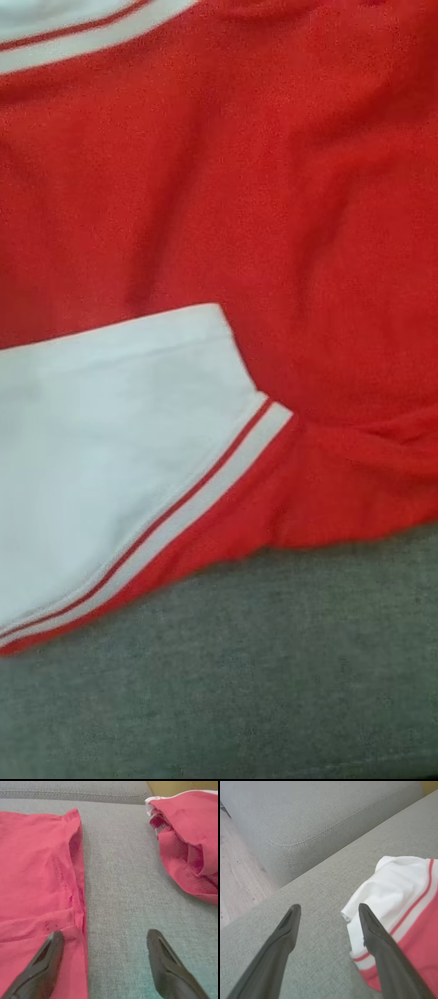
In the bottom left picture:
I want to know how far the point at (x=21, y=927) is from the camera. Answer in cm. 11 cm
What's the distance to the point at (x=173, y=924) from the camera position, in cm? 14 cm
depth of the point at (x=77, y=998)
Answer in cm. 9 cm
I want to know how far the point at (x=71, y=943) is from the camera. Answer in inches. 4 in
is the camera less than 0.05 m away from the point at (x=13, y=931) nope
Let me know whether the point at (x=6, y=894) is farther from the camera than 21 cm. nope
